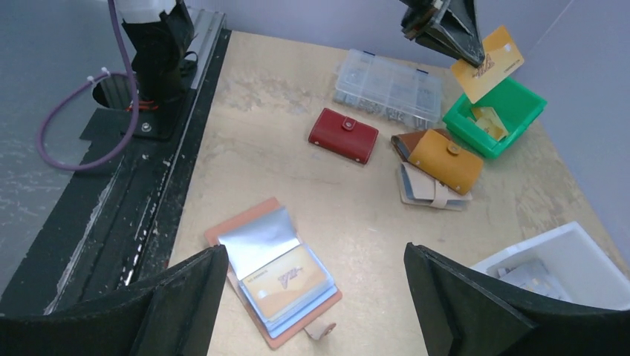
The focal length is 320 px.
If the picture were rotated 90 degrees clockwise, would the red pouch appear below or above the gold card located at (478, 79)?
Above.
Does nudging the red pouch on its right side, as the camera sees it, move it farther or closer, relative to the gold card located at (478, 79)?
Farther.
